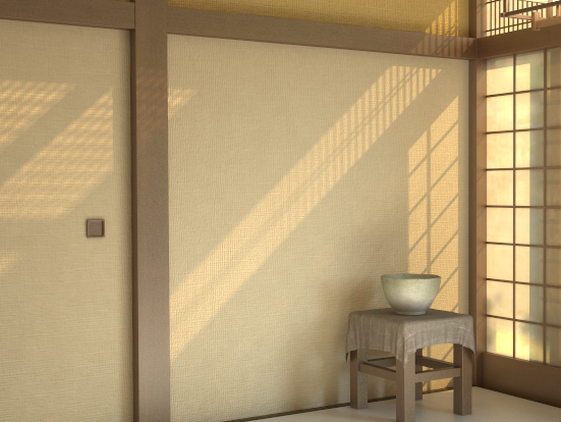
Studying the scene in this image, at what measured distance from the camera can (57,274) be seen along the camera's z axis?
4.73m

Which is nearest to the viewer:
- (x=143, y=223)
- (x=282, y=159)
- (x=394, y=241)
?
(x=143, y=223)

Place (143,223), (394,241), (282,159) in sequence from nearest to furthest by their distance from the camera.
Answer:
(143,223) → (282,159) → (394,241)

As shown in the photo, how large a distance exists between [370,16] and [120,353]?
263 cm

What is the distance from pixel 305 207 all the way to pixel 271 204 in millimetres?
251

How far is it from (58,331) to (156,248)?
0.69m

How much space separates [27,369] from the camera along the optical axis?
4653 mm

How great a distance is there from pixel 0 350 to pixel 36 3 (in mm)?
1783

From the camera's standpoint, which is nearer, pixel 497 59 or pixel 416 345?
pixel 416 345

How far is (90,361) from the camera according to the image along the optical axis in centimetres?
484

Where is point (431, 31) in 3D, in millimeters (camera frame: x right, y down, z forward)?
(1002, -1198, 6072)

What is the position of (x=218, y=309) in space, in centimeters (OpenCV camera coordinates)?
(-36, 57, 525)

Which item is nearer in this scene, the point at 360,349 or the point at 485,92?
the point at 360,349

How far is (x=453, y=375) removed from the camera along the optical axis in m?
5.37

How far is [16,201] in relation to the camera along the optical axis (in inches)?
181

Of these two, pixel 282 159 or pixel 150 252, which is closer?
pixel 150 252

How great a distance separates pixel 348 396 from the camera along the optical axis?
5764mm

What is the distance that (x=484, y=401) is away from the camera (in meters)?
5.77

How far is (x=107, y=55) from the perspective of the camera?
4.86 meters

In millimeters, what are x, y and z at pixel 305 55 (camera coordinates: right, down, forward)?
(154, -950, 5542)

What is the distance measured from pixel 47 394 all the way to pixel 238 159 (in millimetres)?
1713

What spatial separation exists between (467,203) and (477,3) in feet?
4.45

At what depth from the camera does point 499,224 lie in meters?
6.17
